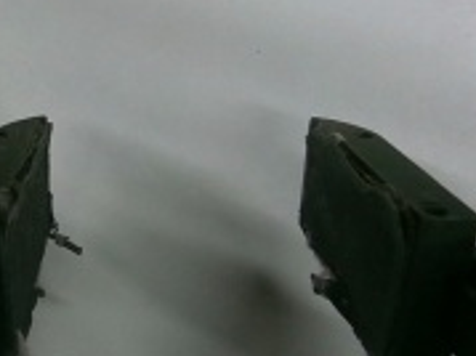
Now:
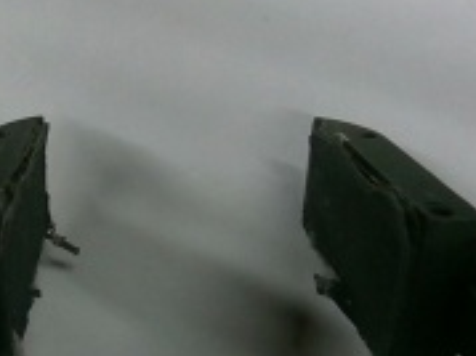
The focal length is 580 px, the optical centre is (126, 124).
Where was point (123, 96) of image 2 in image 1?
[132, 120]
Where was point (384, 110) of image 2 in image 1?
hidden
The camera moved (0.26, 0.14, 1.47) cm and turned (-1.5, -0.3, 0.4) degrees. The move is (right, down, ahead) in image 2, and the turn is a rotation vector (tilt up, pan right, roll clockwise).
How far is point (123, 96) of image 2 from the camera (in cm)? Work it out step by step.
Same point in image 1: (132, 120)
Lens distortion: small
Without the rotation = (132, 120) rotated by (1.5, 0.3, -0.4) degrees = (135, 105)
Disparity in x = 135 - 123 = 12 px
Pixels from centre = 135 - 126 = 9 px
Depth = (focal length * move right - pixels from centre * move ahead) / disparity = (580 * 0.26 - 9 * 1.47) / 12 = (150.8 - 13.23) / 12 = 137.57 / 12 = 11.5 cm
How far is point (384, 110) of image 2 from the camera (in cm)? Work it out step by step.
Same point in image 1: hidden, so can't triangulate
Estimated depth ≈ 11.7 cm
